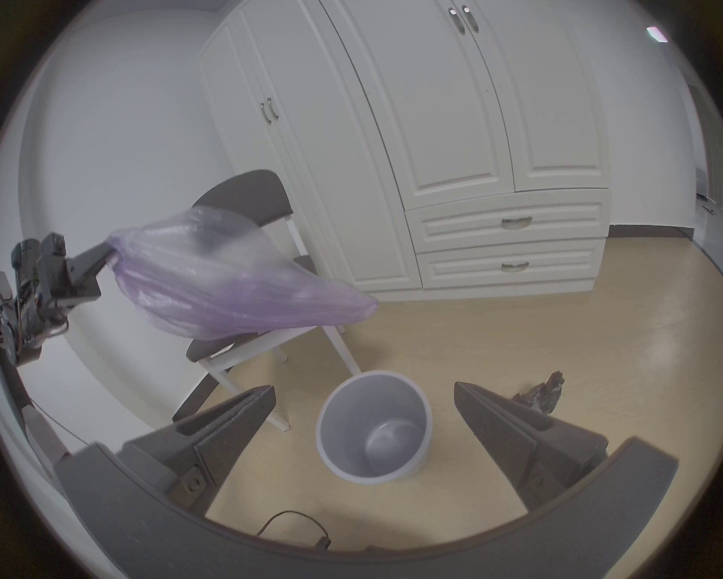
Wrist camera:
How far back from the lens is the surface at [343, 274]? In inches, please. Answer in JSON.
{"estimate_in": 40.0}
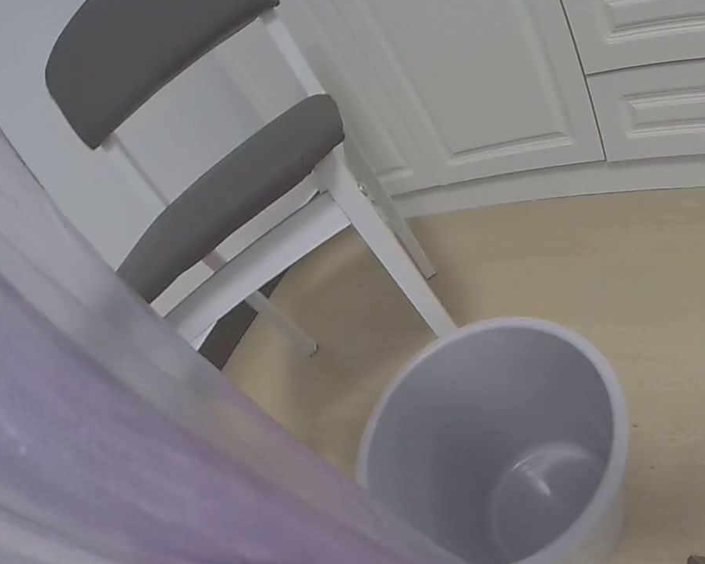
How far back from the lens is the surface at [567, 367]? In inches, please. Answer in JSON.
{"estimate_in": 12.2}
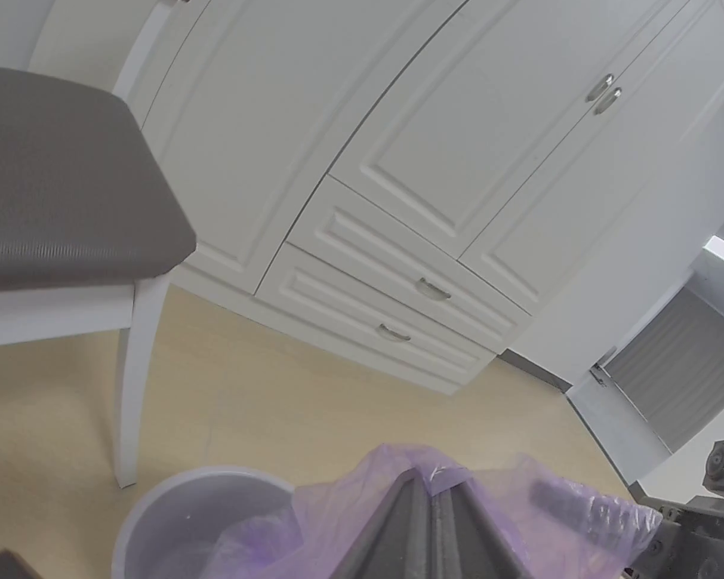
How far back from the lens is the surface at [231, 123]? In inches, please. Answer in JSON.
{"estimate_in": 23.2}
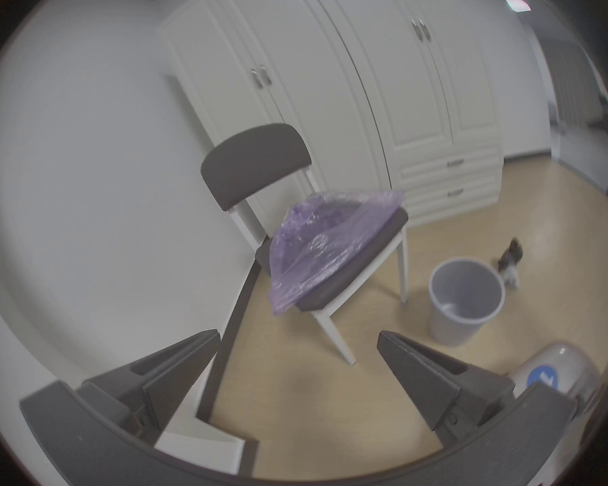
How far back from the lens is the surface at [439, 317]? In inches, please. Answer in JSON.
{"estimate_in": 15.3}
